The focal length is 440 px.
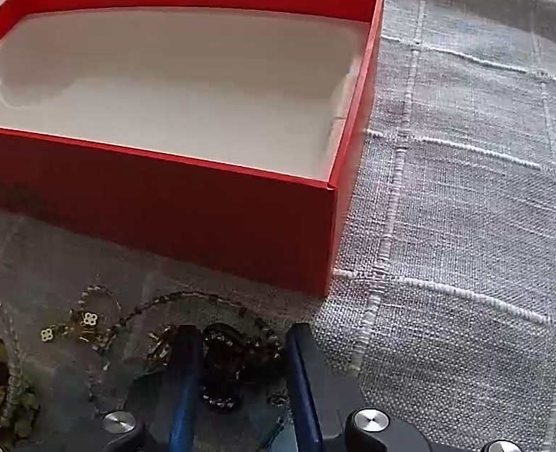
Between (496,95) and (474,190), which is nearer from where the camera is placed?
(474,190)

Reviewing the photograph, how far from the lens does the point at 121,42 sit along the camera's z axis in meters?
0.16

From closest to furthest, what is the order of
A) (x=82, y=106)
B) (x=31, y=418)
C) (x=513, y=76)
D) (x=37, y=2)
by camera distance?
1. (x=31, y=418)
2. (x=82, y=106)
3. (x=37, y=2)
4. (x=513, y=76)

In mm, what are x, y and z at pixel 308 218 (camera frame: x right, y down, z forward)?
(7, -2, 104)

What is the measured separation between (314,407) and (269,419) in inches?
1.67

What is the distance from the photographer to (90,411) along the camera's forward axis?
4.85 inches

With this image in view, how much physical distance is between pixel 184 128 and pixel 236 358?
73mm

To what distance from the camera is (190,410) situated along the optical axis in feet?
0.29

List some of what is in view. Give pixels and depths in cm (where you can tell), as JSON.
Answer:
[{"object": "dark beaded bracelet", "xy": [226, 371]}, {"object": "grey bedspread", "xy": [531, 166], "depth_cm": 16.8}, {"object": "red box", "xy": [172, 209], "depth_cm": 12.0}]

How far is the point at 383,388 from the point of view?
0.13 meters

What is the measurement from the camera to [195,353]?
0.10 m

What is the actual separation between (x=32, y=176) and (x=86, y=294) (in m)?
0.05

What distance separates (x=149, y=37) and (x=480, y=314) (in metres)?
0.16

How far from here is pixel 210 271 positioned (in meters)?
0.15

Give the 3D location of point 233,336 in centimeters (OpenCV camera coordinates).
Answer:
(-1.3, 3.4, 13.1)

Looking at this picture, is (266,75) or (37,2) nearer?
(266,75)

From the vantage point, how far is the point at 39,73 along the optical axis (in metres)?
0.16

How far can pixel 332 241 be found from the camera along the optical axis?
11.1 centimetres
